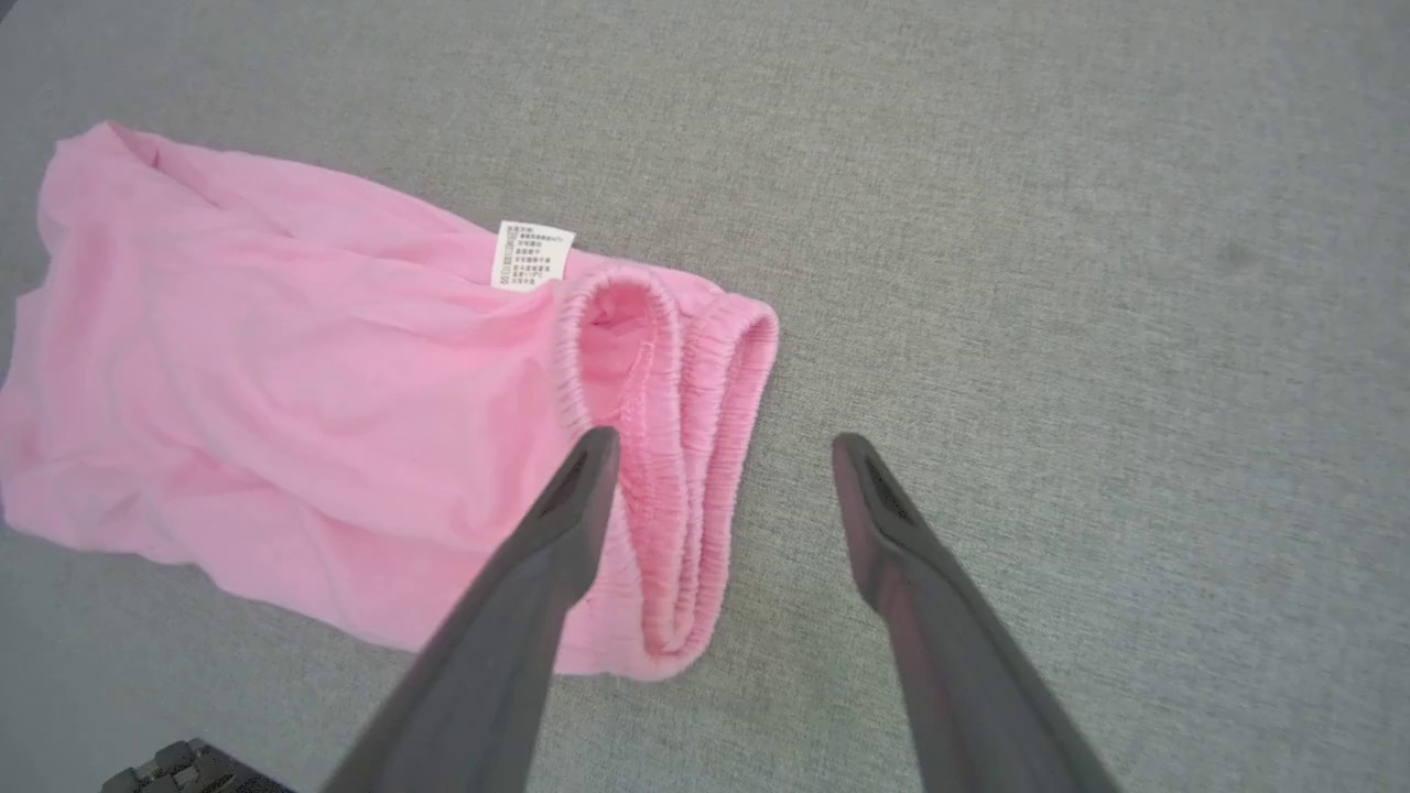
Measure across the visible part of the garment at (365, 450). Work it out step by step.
Physical size ≈ 14.3 cm
Edge pixels: (317, 617), (436, 209)
Size in the image = √((436 - 317)² + (617 - 209)²) = 425 px
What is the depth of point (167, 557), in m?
0.185
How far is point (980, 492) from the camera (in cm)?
15.5
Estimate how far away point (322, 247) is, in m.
0.192
